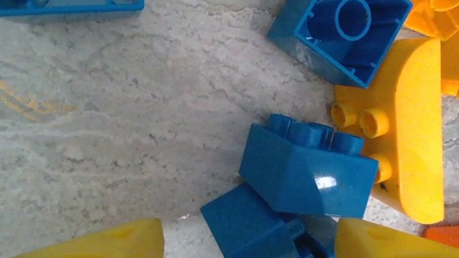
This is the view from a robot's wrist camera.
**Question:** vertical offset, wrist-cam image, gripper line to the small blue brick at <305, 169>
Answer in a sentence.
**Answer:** Moving 1.9 centimeters up aligns it.

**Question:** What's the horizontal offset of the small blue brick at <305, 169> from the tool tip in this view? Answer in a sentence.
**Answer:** My estimate is 1.6 centimeters to the right.

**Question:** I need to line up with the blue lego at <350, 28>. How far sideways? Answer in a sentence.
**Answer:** It comes to 3.2 centimeters to the right.

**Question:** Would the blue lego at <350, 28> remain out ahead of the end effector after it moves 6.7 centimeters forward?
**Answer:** no

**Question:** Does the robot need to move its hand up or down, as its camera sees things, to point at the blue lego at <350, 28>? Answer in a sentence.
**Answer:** Move up in the image.

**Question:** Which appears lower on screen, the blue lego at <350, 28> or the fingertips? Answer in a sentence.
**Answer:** The fingertips are lower in the 2D image.

